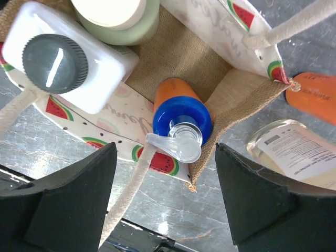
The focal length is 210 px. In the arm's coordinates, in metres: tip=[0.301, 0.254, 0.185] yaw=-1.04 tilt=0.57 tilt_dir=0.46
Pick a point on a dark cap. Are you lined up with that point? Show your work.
Dark cap: at (55, 60)
Going straight down, the gripper lands at: (165, 149)
Error right in the image ≈ -0.064 m
Error up in the image ≈ 0.062 m
Image right, in the arm's axes = (cos(yaw), sin(yaw)) = (cos(-1.04), sin(-1.04)) = (0.506, -0.862)
Image up, in the arm's axes = (-sin(yaw), cos(yaw)) = (0.862, 0.506)
Move = error right · image right + error up · image up = -0.064 · (0.506, -0.862) + 0.062 · (0.862, 0.506) = (0.021, 0.087) m
Target = tip + move = (0.301, 0.254) + (0.021, 0.087) = (0.322, 0.341) m
Length of the move = √(0.021² + 0.087²) = 0.089 m
Lined up (within 0.02 m)? 0.089 ≥ 0.02, so no
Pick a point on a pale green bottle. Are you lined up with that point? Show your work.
Pale green bottle: at (118, 18)
Going straight down, the gripper lands at: (165, 149)
Error right in the image ≈ -0.029 m
Error up in the image ≈ 0.088 m
Image right, in the arm's axes = (cos(yaw), sin(yaw)) = (cos(-1.04), sin(-1.04)) = (0.506, -0.862)
Image up, in the arm's axes = (-sin(yaw), cos(yaw)) = (0.862, 0.506)
Move = error right · image right + error up · image up = -0.029 · (0.506, -0.862) + 0.088 · (0.862, 0.506) = (0.061, 0.070) m
Target = tip + move = (0.301, 0.254) + (0.061, 0.070) = (0.362, 0.324) m
Length of the move = √(0.061² + 0.070²) = 0.093 m
Lined up (within 0.02 m)? 0.093 ≥ 0.02, so no
